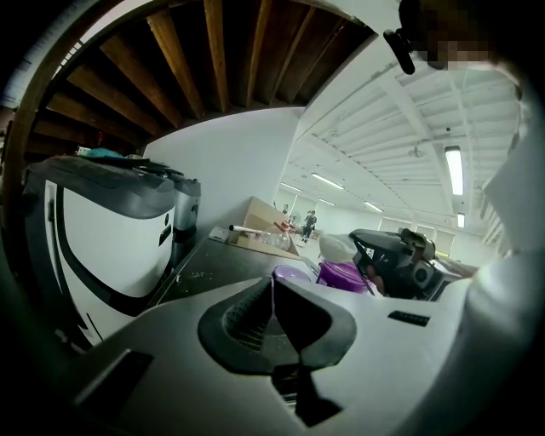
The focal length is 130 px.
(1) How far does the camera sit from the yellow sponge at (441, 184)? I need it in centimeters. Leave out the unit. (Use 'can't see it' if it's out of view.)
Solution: can't see it
